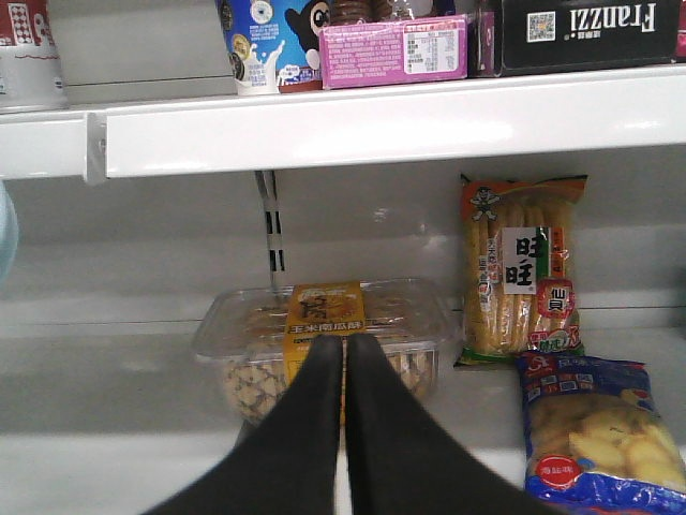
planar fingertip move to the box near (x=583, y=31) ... Right by 115 mm, up by 72 mm.
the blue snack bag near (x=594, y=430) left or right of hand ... Right.
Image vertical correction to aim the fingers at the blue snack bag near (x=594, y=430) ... Down.
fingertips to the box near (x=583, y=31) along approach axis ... 166 mm.
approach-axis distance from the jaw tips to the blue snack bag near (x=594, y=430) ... 225 mm.
